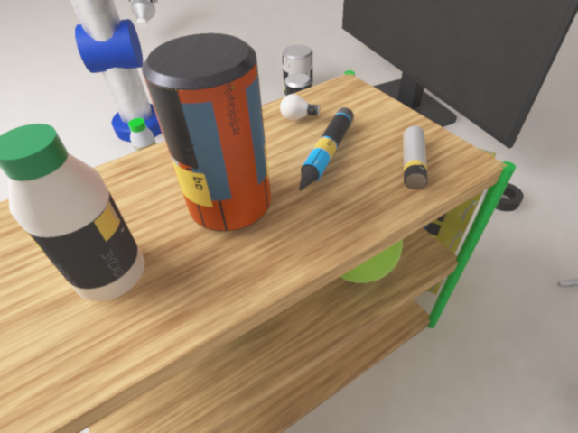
[INFO] the spot at (x=519, y=416) depth value (centimeters): 44.9
[INFO] larger camera distance the battery located at (x=414, y=158) or the monitor located at (x=465, y=55): monitor
[INFO] direct distance the bottle located at (x=69, y=213)–the battery located at (x=414, y=158) (centimeters): 24.7
[INFO] farther object (the spot at (x=34, y=408) | the spot at (x=413, y=386)): spot at (x=413, y=386)
[INFO] farther target (the spot at (x=373, y=149), the bottle located at (x=69, y=213)): spot at (x=373, y=149)
[INFO] shallower of the spot at (x=358, y=34) and the spot at (x=268, y=112): spot at (x=268, y=112)
[INFO] the spot at (x=120, y=136) camera distance (centimeters): 85.6
[INFO] d(the spot at (x=120, y=136), the monitor located at (x=465, y=55)) (centimeters): 72.6
